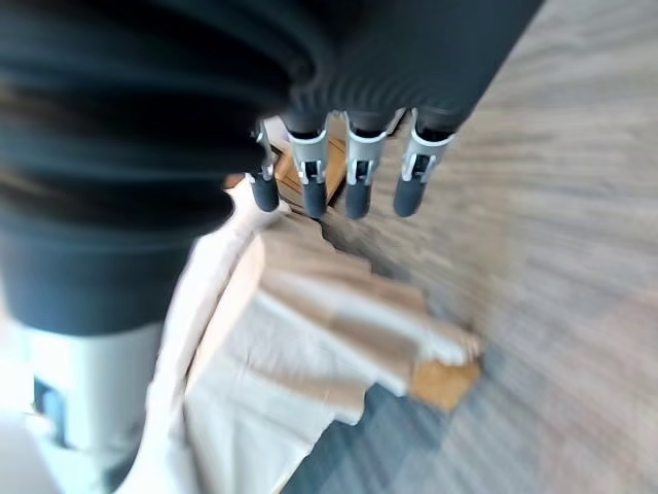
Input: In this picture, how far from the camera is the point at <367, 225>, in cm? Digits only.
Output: 148
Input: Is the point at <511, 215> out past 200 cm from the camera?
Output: No.
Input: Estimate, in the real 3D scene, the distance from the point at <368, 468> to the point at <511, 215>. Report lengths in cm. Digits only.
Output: 77
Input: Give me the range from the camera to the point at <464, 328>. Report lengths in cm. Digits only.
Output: 82
